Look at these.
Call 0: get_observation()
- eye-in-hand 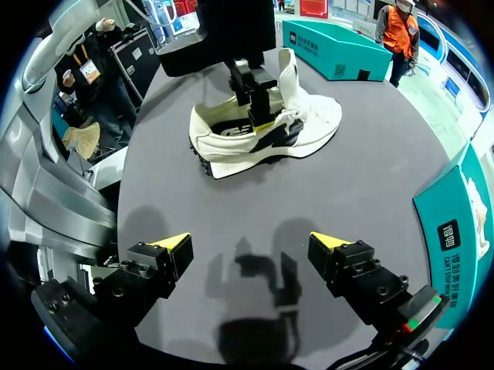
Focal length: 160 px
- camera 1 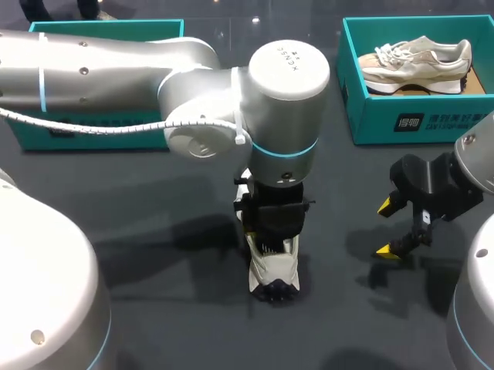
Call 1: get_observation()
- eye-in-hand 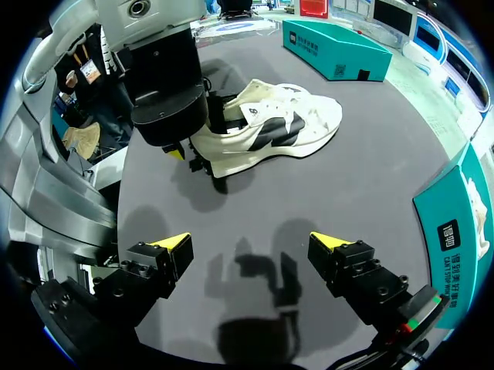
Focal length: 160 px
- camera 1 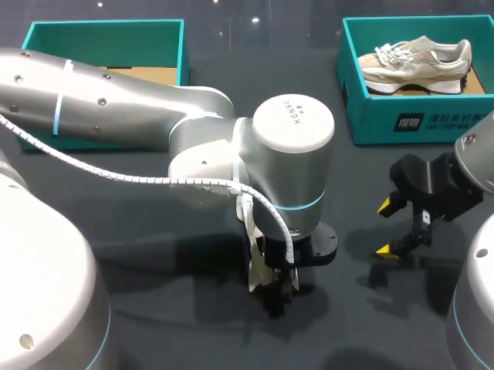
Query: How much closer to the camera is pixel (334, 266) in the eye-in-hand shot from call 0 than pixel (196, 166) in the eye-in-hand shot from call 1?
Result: 228 millimetres
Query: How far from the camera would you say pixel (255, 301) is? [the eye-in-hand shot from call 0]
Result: 185 millimetres
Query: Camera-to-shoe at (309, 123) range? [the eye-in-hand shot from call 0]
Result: 246 millimetres
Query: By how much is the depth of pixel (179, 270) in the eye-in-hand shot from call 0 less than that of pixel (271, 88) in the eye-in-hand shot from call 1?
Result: 152 millimetres
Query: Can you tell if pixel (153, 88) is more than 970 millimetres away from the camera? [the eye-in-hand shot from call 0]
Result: nope
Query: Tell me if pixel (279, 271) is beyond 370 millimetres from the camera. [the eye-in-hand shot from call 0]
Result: nope
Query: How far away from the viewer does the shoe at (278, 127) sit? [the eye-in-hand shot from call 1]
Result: 229 millimetres
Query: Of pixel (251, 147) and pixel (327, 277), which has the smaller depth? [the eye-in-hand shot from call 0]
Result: pixel (327, 277)
